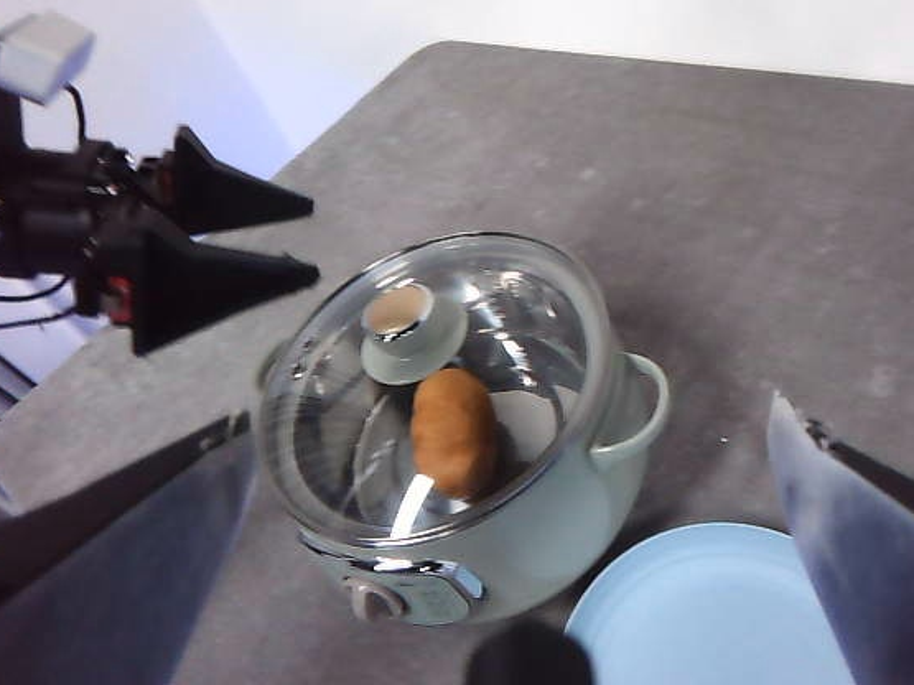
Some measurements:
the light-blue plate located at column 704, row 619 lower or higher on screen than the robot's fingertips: lower
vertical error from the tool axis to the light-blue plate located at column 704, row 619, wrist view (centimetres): down: 28.0
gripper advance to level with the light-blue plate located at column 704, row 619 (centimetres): 23.3
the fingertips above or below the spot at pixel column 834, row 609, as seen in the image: above
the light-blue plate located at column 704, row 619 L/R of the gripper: right
